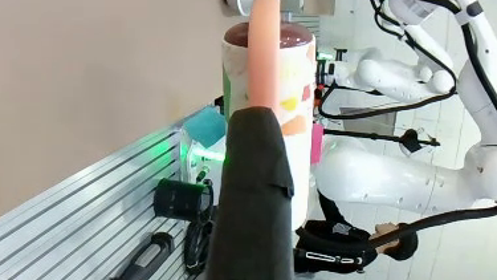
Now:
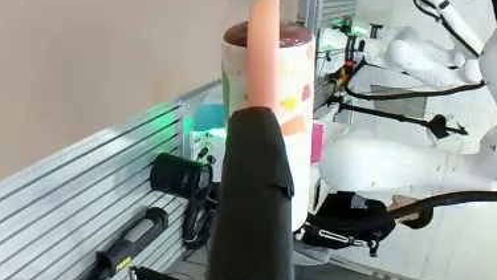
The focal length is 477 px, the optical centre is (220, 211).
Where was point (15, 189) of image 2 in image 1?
[34, 214]
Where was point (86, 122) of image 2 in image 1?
[114, 137]
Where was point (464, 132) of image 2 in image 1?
[436, 143]
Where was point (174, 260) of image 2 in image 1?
out of view
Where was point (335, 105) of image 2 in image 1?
hidden
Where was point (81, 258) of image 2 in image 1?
out of view
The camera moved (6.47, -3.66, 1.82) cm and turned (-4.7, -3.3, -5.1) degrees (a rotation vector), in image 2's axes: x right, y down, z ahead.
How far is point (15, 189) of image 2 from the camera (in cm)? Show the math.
Match in image 1: (34, 214)
Lens distortion: too large to triangulate
Depth ≈ 60.0 cm
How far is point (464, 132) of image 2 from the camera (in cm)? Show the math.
Match in image 1: (436, 143)
Lens distortion: too large to triangulate
Depth ≈ 228.1 cm
